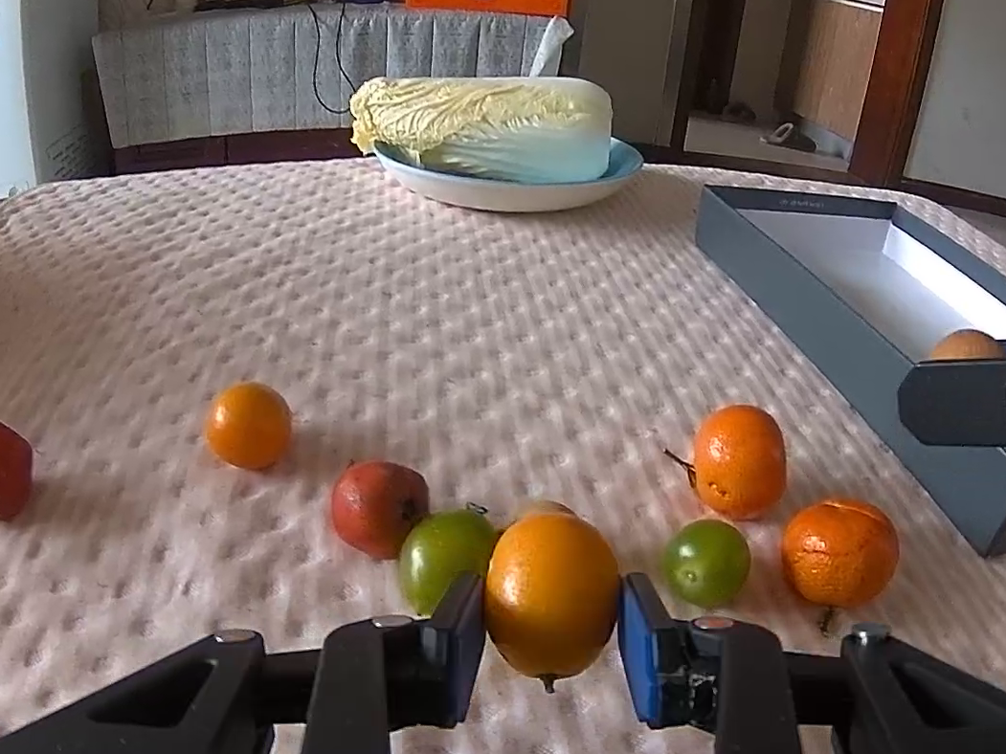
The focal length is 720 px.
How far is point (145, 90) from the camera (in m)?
1.455
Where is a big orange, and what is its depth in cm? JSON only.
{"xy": [552, 581], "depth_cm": 13.9}
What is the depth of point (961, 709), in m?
0.076
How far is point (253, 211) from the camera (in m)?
0.448
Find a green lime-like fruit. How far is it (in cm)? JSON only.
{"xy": [706, 564], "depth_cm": 20.6}
